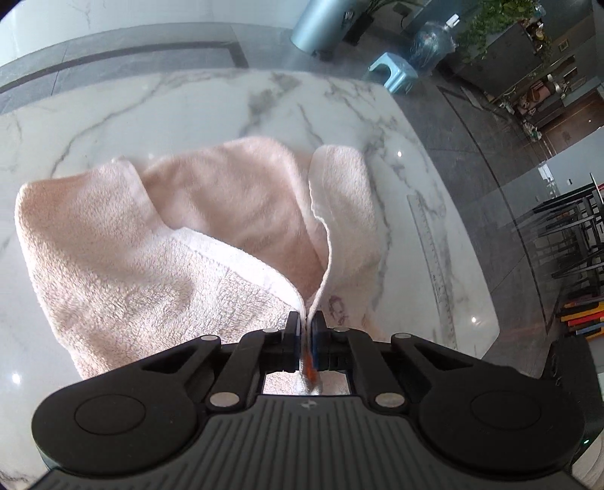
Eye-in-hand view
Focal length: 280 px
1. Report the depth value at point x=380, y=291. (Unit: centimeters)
Roughly 32.6 cm.
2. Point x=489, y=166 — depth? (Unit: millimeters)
Roughly 1654 mm.
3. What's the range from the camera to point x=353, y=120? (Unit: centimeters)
Roughly 41.7 cm.
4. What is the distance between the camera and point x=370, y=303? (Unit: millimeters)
Roughly 315 mm.
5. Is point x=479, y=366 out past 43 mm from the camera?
Yes.
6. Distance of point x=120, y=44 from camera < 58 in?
Yes.
